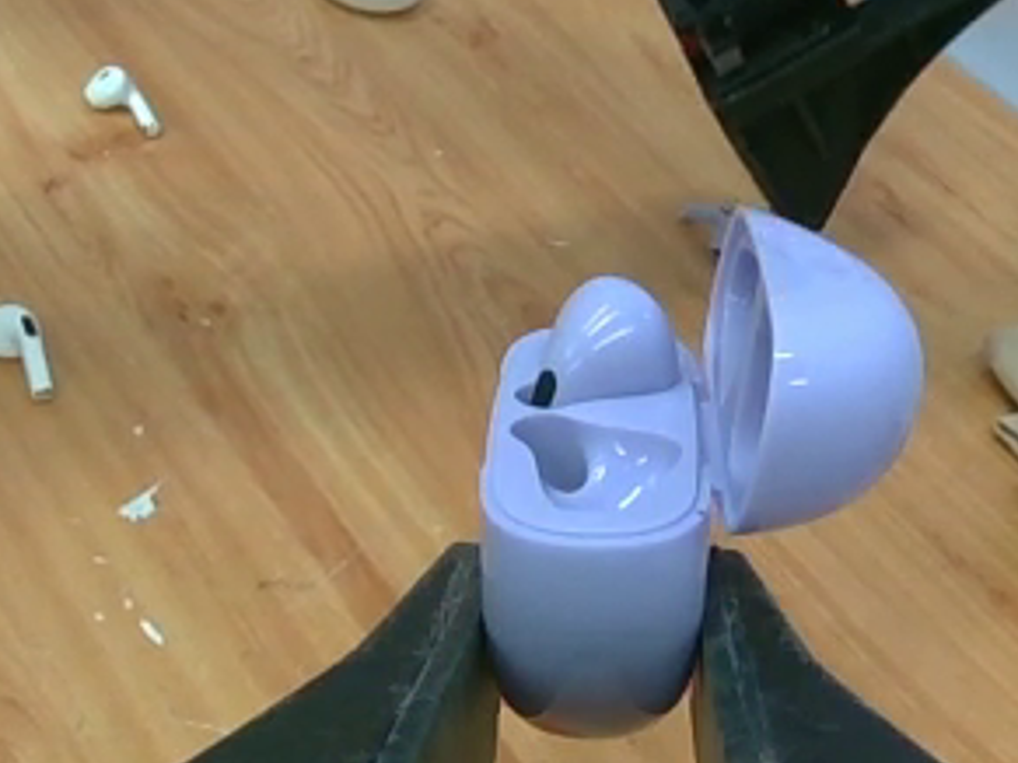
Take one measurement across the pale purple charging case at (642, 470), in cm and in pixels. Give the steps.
Real size ≈ 4.7 cm
Edge pixels: (488, 641), (841, 253)
Apparent size = √((841 − 488)² + (641 − 253)²) = 525 px
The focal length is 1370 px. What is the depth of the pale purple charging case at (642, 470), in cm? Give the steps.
Distance = focal length × real size ÷ apparent size = 1370 × 4.7 ÷ 525 = 12.3 cm
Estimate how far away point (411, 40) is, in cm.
57.9
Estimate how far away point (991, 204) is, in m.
0.609
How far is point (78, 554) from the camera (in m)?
0.350
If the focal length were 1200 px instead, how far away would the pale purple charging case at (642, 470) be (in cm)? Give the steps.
Distance = focal length × real size ÷ apparent size = 1200 × 4.7 ÷ 525 = 10.7 cm
